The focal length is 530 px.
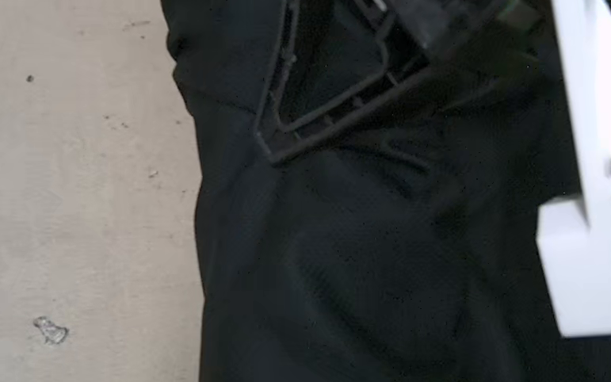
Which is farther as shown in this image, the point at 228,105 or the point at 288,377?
the point at 228,105

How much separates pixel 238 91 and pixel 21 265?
3.70 inches

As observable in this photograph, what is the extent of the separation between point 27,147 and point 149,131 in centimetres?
4.2

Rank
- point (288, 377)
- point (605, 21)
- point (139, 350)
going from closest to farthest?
point (605, 21) → point (288, 377) → point (139, 350)

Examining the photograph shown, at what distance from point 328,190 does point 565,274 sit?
0.094 metres

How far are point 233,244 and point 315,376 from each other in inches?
2.07

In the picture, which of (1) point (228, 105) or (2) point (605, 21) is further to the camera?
(1) point (228, 105)

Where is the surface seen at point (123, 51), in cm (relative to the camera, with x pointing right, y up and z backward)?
(-7.5, 5.6, -24.4)

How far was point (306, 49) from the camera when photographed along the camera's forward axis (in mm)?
174

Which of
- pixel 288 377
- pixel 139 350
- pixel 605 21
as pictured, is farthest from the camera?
pixel 139 350

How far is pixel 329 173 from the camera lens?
200mm

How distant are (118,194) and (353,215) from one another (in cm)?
9.3

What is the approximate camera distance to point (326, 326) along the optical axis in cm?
18.5

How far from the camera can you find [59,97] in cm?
23.0

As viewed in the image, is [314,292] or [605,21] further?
[314,292]

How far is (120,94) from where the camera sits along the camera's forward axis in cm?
23.7

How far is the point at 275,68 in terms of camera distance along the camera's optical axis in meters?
0.174

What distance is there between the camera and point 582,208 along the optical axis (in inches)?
4.98

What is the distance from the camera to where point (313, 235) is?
19.2cm

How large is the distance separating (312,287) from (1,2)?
16.6 cm

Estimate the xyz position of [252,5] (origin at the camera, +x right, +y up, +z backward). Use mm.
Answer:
(-19, 67, -211)

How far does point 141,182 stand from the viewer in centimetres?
22.8

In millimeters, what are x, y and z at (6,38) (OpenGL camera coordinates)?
(-114, 56, -232)
